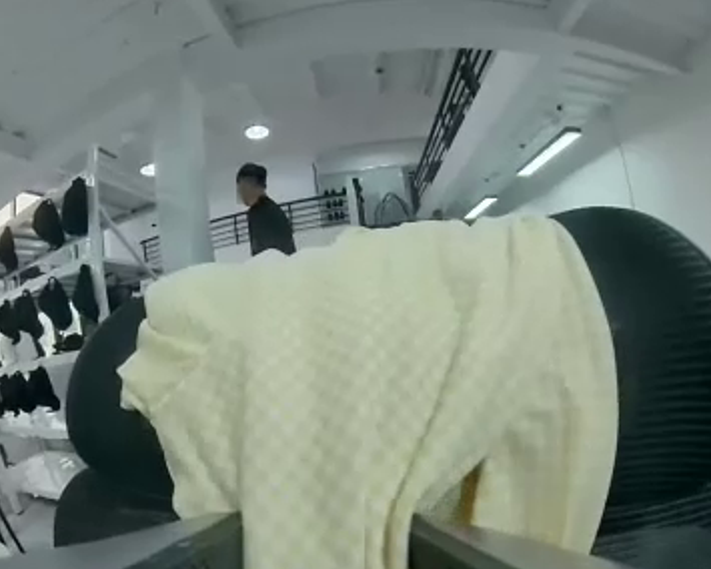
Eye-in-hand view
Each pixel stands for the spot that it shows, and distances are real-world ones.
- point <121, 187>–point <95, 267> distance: 56.2cm
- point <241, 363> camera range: 10.5cm
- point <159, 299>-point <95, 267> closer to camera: point <159, 299>
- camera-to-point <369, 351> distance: 10.7cm
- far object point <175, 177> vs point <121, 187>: point <175, 177>
